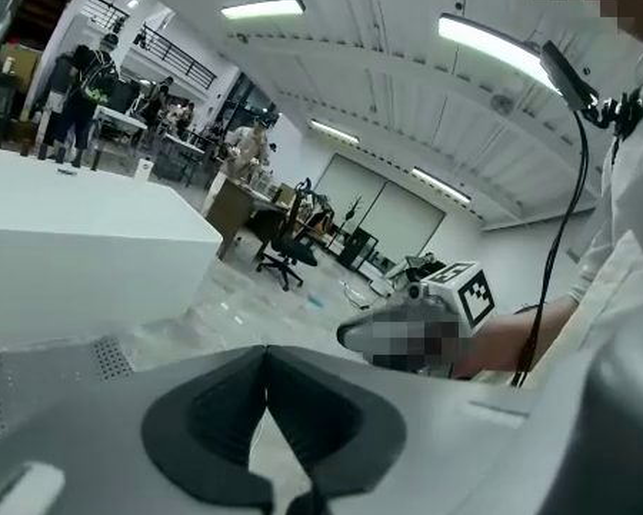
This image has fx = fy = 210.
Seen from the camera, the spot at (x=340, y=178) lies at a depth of 16.6 ft.
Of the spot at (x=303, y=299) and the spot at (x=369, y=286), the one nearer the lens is the spot at (x=303, y=299).
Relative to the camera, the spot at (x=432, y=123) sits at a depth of 9.2 ft.
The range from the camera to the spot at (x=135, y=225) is 2.1 ft.
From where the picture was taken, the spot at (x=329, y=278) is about 13.0 ft away.
